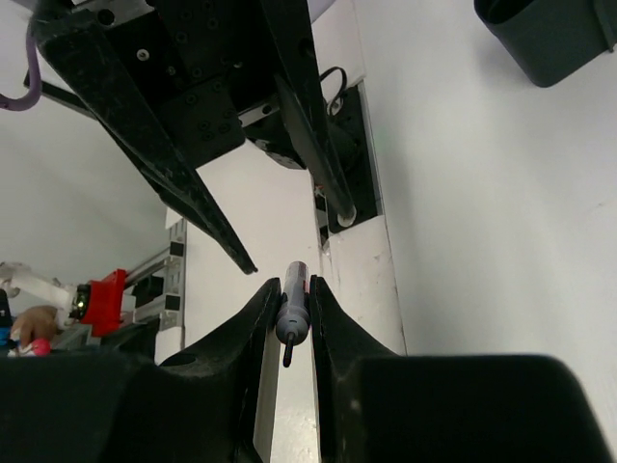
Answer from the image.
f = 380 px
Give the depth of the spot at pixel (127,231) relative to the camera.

1311 millimeters

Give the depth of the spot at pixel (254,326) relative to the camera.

93 millimeters

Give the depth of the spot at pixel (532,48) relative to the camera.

291 millimeters

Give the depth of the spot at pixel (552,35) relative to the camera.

282 millimeters

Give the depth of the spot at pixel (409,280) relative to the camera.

388 millimeters

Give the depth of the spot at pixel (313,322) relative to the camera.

97 millimeters

